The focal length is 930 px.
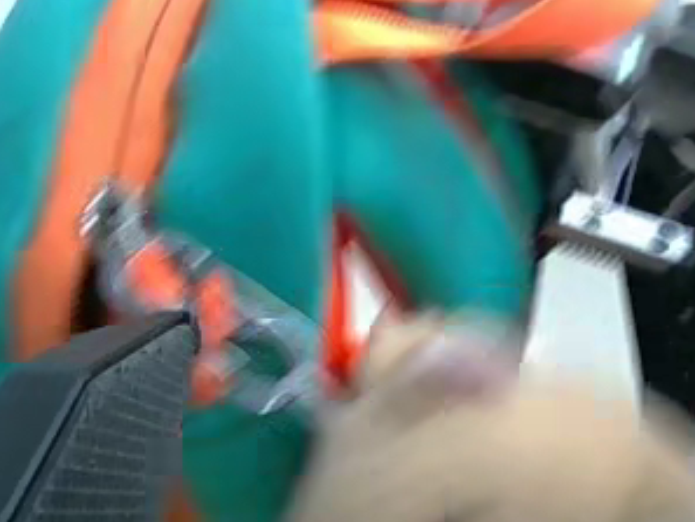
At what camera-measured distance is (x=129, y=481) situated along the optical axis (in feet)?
0.281

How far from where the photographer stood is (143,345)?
0.297ft

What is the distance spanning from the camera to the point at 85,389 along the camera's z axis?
0.256ft

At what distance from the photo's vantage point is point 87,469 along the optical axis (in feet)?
0.247
